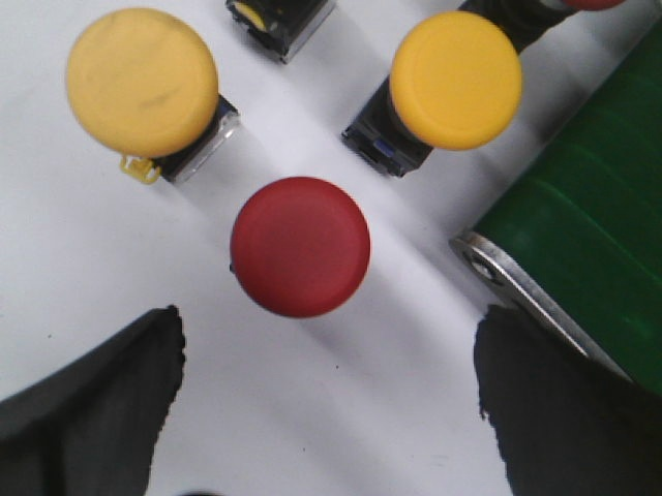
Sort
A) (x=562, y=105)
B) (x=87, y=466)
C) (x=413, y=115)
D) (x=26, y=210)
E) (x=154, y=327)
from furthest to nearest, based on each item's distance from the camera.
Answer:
(x=562, y=105) → (x=26, y=210) → (x=413, y=115) → (x=154, y=327) → (x=87, y=466)

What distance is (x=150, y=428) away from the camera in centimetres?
10.2

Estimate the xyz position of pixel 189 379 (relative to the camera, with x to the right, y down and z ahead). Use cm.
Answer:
(-5.7, 6.2, 20.4)

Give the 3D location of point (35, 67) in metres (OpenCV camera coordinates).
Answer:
(-0.114, -0.061, 0.197)

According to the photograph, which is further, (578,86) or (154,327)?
(578,86)

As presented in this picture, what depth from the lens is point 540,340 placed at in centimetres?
9.6

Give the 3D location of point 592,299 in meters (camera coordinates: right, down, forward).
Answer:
(0.077, 0.022, 0.152)

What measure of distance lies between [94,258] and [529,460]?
0.553 ft

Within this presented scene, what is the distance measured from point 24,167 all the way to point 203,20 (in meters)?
0.090

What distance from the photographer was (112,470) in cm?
8.6

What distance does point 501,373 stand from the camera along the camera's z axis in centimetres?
10.8

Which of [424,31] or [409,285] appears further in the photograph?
[409,285]

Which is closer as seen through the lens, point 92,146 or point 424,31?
point 424,31

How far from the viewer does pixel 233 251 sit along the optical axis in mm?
136

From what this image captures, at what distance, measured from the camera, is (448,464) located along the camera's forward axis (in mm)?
219

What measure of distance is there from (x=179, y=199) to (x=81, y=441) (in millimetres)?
138

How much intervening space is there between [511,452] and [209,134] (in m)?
0.131

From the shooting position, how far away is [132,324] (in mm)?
104

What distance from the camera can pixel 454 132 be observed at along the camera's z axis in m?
0.141

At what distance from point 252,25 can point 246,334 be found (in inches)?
4.68

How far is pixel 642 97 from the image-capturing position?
0.155 m

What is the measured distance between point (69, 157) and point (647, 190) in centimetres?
20.2

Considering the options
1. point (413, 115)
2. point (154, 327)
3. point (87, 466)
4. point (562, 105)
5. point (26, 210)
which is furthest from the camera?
point (562, 105)
